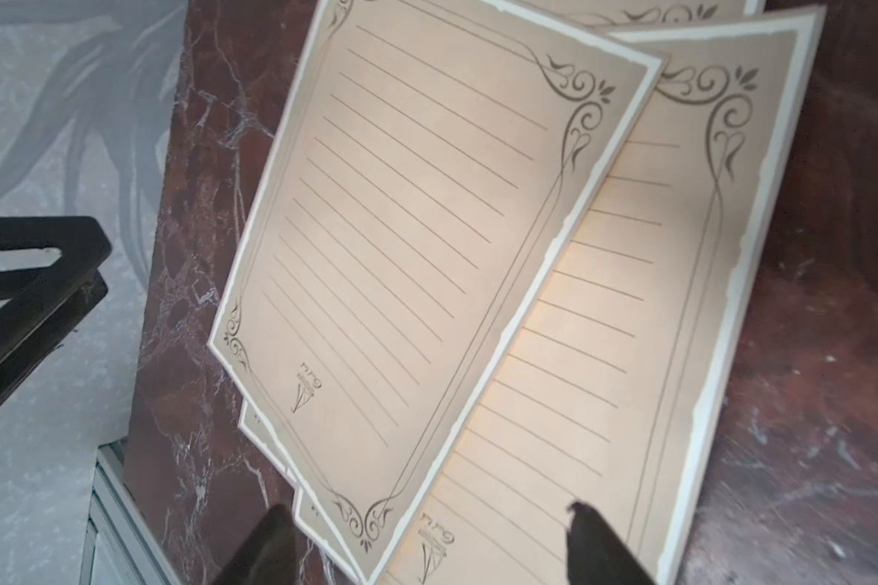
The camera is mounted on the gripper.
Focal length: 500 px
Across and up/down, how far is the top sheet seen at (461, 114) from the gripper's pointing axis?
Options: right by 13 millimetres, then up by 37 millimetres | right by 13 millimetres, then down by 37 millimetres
right by 13 millimetres, then up by 37 millimetres
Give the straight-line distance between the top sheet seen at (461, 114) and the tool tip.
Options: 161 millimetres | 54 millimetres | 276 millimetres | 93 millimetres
161 millimetres
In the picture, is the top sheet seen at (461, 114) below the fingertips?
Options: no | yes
no
